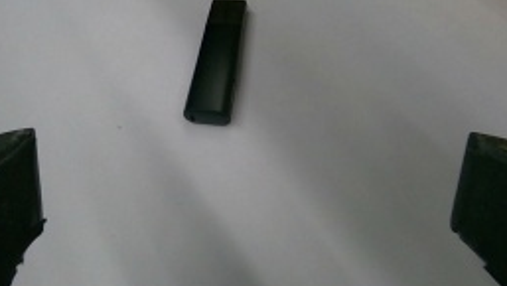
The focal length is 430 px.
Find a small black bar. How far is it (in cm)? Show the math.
Position in the image: (210, 99)
Opposite edges: (197, 58), (238, 64)
Apparent size = √((238 − 197)² + (64 − 58)²) = 41 px
True size ≈ 1.7 cm
Depth = focal length × true size ÷ apparent size = 430 × 1.7 ÷ 41 = 17.8 cm
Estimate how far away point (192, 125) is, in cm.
17.3
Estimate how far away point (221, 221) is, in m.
0.152
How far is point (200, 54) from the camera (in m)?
0.182
